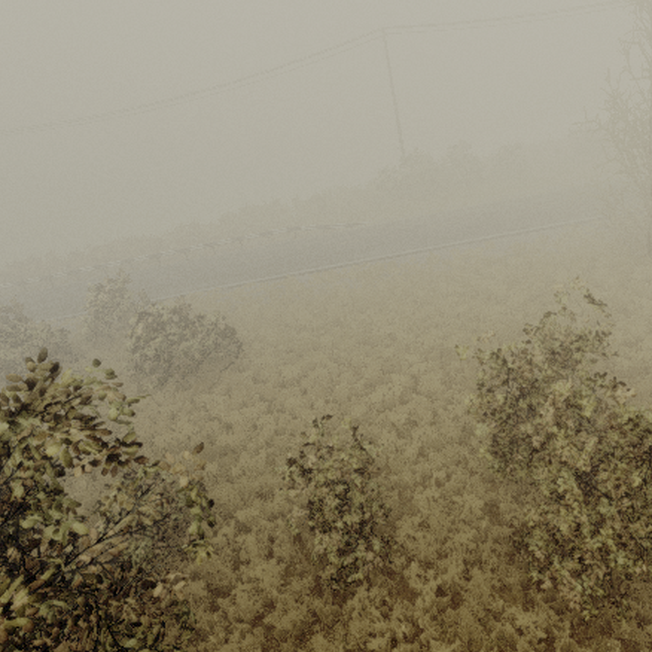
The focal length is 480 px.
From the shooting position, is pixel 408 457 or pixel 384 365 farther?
pixel 384 365

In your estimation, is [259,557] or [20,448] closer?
[20,448]

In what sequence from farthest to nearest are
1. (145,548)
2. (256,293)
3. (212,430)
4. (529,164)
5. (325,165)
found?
(325,165) > (529,164) > (256,293) > (212,430) > (145,548)

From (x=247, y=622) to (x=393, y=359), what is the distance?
853cm

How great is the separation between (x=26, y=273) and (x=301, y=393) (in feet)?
109

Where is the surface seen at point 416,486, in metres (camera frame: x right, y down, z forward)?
(2.13, 3.70, 11.06)

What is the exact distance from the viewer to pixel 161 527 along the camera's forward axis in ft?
36.3

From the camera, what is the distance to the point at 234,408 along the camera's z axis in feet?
51.5

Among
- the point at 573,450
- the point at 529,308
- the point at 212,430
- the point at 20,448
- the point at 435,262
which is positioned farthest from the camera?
the point at 435,262

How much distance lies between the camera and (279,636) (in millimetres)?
8857

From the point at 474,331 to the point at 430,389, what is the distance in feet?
13.1

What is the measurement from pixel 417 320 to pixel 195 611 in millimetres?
11004

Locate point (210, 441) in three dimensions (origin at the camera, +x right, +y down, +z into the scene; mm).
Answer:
(-3338, 3393, 14843)

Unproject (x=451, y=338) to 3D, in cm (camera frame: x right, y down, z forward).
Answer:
(433, 41, 1587)

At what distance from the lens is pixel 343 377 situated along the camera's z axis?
15.5 meters

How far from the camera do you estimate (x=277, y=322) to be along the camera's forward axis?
2091 cm

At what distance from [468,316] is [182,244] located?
2837 centimetres

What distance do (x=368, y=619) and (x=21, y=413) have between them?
6.68 metres

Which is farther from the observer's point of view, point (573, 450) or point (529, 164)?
point (529, 164)
